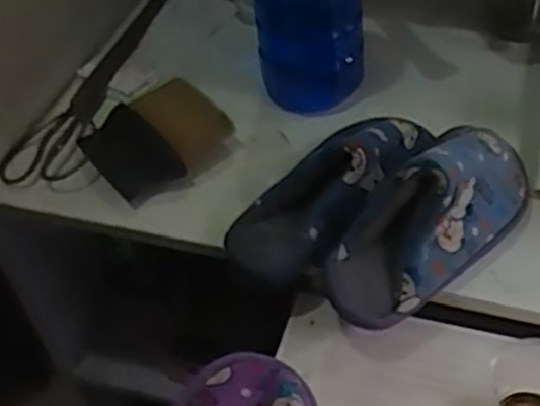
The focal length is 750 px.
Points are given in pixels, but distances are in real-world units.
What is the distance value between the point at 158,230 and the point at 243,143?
118 millimetres

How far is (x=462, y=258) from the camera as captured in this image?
1.863 ft

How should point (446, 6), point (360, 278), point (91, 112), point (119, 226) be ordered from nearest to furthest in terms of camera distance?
point (360, 278)
point (119, 226)
point (91, 112)
point (446, 6)

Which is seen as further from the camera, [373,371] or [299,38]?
[299,38]

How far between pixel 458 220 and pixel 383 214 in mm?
62

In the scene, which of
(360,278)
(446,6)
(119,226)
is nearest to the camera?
(360,278)

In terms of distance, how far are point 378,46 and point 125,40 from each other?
0.915 feet

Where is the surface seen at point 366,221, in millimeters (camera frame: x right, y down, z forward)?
(71, 14, 553)

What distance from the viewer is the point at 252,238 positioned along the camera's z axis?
606 mm

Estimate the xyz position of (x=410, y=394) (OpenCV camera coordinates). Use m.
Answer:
(0.105, 0.142, 0.559)

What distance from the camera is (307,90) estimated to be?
0.737m

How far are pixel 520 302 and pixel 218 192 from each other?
27.7 centimetres

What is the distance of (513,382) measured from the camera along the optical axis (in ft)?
1.780

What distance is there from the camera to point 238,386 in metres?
0.485

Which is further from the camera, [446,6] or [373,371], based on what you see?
[446,6]

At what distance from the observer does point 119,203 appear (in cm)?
68.4

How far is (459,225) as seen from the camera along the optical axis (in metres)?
0.563

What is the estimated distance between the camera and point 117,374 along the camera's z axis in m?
0.918

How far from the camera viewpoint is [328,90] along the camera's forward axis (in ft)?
2.410

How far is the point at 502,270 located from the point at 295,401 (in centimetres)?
21.6

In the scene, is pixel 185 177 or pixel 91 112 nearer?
pixel 185 177

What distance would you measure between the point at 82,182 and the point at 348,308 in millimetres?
283

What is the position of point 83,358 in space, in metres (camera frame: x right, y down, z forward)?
(-0.221, 0.184, 0.920)
